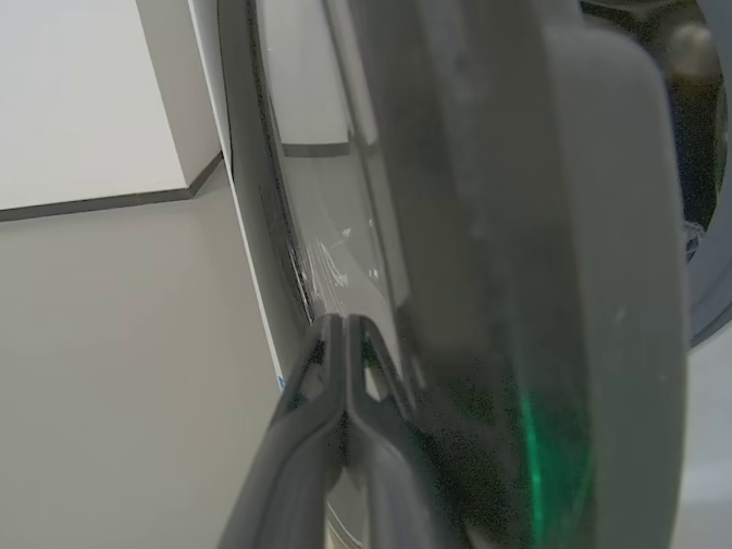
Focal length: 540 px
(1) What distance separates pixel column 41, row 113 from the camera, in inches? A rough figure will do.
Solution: I'd estimate 54 in.
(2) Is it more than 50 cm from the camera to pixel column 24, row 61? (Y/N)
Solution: Y
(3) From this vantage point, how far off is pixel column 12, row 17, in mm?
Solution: 1237 mm.
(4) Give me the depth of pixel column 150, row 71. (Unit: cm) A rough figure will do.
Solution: It's roughly 145 cm from the lens.
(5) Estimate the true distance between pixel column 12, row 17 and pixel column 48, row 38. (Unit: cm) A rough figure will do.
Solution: Straight line: 9 cm.
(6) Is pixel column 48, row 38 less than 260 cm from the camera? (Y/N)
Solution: Y
